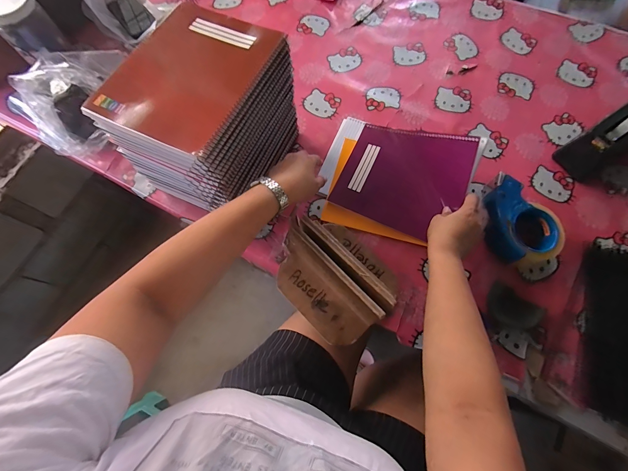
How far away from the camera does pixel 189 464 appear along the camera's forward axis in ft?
0.718

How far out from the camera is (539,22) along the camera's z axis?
0.751 metres

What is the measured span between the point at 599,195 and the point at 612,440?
1.411 feet

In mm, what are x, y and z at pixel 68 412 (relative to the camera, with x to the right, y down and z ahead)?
(-162, 117, 202)

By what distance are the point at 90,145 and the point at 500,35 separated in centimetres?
96.9

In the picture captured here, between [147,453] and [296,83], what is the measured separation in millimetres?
718

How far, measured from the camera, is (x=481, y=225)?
0.495 m

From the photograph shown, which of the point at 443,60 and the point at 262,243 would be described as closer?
the point at 262,243

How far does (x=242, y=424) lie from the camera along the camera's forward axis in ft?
0.864

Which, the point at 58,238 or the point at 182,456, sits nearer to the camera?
the point at 182,456

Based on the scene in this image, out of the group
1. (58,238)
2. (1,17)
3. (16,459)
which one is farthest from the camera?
(58,238)

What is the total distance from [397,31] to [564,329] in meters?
0.750

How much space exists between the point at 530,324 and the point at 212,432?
1.691 ft

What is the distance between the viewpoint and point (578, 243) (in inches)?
22.24

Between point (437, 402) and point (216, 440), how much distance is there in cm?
24.6

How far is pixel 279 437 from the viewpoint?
0.870 feet

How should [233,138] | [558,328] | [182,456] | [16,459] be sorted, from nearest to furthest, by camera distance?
[16,459], [182,456], [233,138], [558,328]

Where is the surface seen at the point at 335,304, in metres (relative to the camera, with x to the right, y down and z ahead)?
(0.038, 0.122, 0.535)

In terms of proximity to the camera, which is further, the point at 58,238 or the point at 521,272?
the point at 58,238

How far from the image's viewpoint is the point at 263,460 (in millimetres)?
242

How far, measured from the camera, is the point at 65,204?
1060mm

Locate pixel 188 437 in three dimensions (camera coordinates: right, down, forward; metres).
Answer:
(-0.099, 0.159, 0.240)

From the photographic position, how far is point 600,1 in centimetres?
121.1
